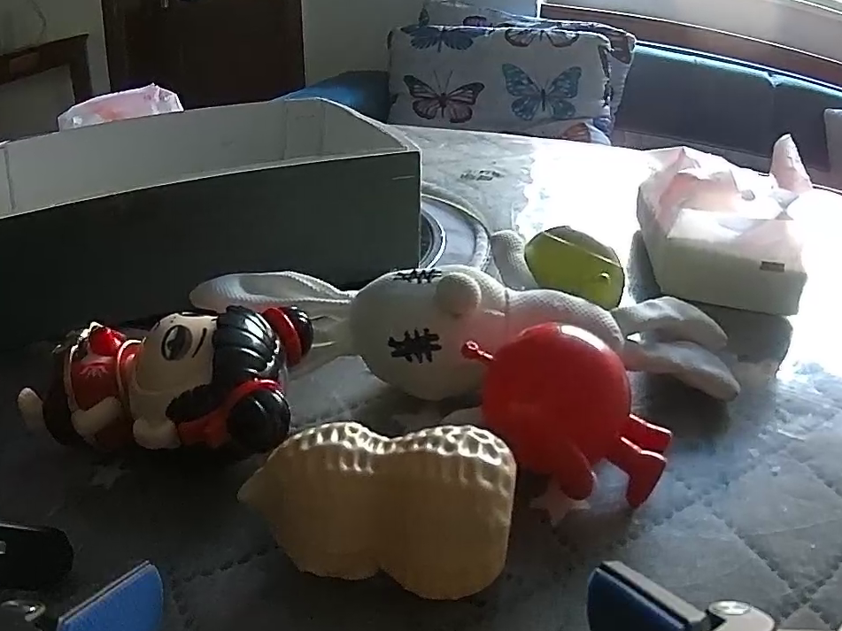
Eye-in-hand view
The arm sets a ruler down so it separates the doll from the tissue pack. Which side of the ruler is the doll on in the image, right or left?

left

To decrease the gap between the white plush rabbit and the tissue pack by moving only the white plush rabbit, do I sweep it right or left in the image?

right

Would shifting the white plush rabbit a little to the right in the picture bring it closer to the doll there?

no

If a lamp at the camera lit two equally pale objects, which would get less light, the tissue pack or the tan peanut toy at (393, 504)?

the tissue pack

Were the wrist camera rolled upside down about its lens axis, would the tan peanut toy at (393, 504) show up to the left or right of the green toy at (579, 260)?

right

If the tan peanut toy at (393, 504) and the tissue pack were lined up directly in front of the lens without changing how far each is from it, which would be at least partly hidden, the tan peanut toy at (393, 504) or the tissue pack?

the tissue pack

